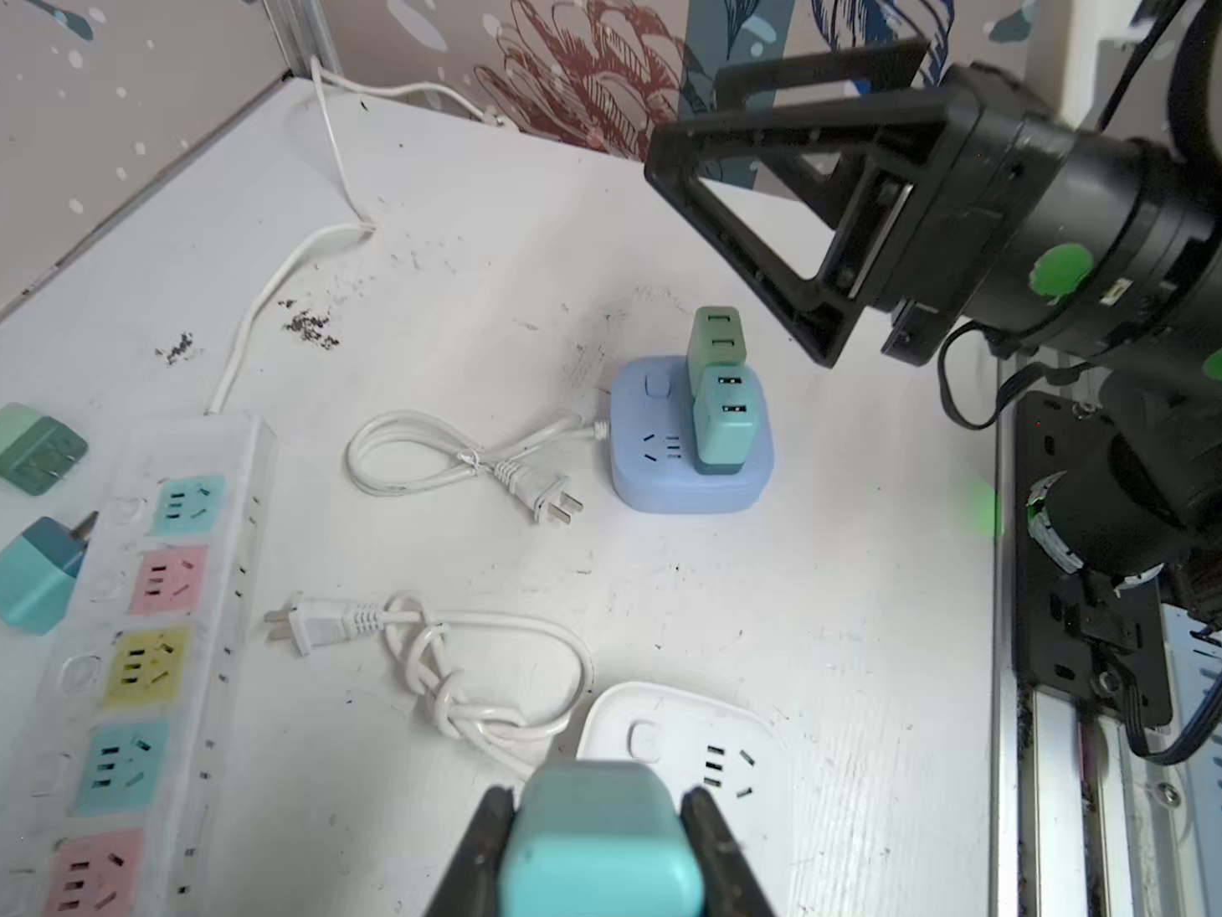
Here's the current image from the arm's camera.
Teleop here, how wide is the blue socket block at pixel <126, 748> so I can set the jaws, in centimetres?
Roughly 3.4 cm.
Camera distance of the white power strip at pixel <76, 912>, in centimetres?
Roughly 22.6 cm.
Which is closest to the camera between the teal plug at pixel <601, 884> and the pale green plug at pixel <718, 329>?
The teal plug.
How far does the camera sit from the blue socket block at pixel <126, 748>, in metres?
Roughly 0.255 m.
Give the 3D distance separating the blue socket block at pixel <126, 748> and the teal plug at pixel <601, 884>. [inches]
Roughly 11.5 in.
